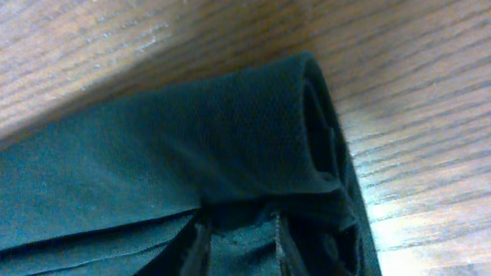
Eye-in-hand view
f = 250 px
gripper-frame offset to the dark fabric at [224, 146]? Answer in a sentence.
The three-part move needed to put the fingertips on the dark fabric is 0.2 inches to the left, 1.4 inches up and 0.1 inches back.
